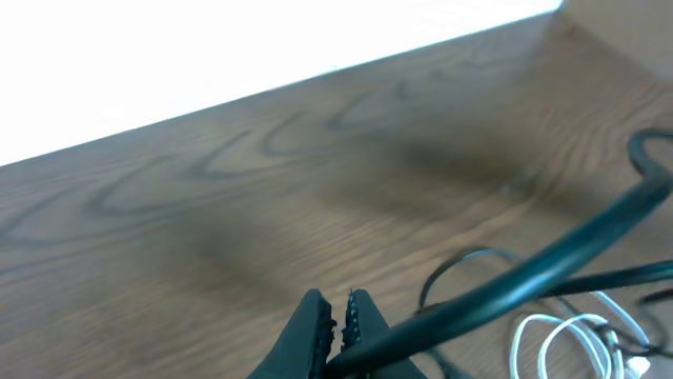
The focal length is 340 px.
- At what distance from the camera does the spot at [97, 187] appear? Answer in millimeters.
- 384 millimeters
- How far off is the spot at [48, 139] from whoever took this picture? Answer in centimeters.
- 38.9 centimeters
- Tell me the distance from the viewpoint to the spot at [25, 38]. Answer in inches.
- 12.3 inches
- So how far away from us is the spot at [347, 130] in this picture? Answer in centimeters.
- 48.7 centimeters
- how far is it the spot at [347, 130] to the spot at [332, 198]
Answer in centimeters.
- 12.0 centimeters
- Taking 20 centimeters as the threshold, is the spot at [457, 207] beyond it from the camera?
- yes
